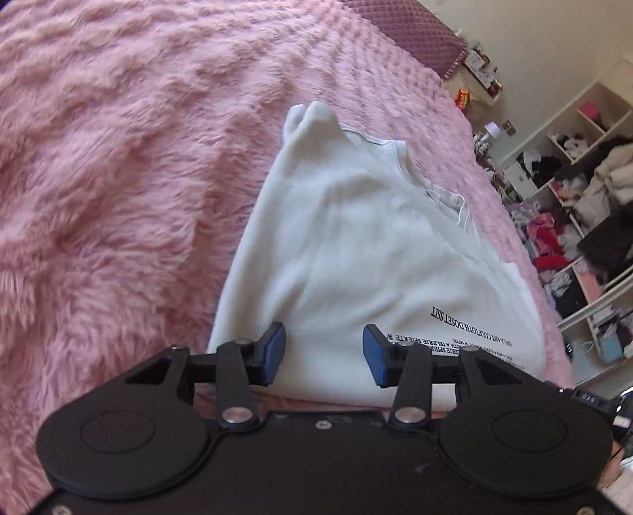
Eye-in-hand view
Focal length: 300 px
Looking at this photo, is the point at column 396, row 237 farther from the camera than the point at column 91, row 109? (Y/N) Y.
How far is the point at column 91, row 109 away from the point at column 428, row 249 in centimeters? Number only. 29.6
How far apart are the point at column 515, row 381 and the point at column 427, row 121 in real space, point to point in centimeters? Number only. 91.8
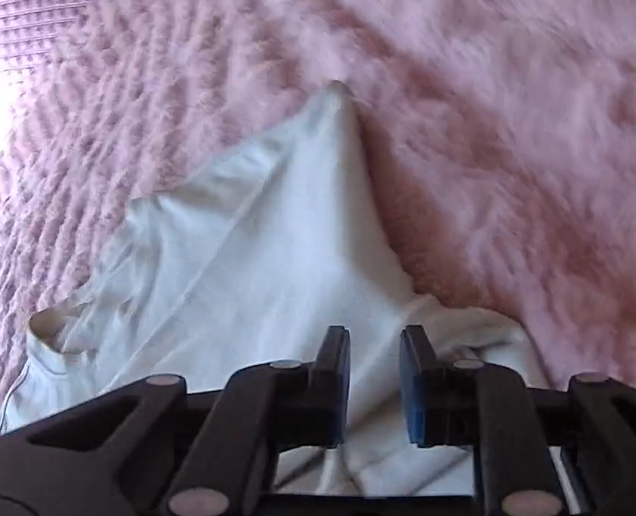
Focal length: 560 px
Looking at this photo, is the point at column 557, row 246 farther from the camera than the point at column 78, row 11? (Y/N) N.
How far is the point at column 24, row 130 away from the point at column 557, row 246 in centimeters? Number only. 153.8
How far apart are the point at column 78, row 11 and the point at column 170, row 243 in real space, point to point in centimeters? Number only. 155.0
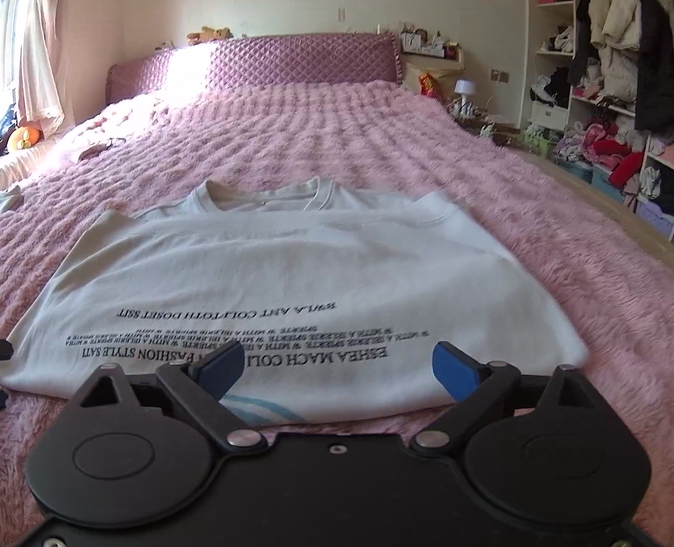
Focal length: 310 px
Looking at this photo, is the point at column 258, row 408 farther from the camera than the point at column 128, row 133? (Y/N) N.
How far is the point at column 128, row 133 away from the point at column 234, row 314 in centimeters? Number only. 154.0
How far apart are the point at column 132, row 164 and the point at column 489, row 324 in real space, point to point in centimeters? Number only. 87.8
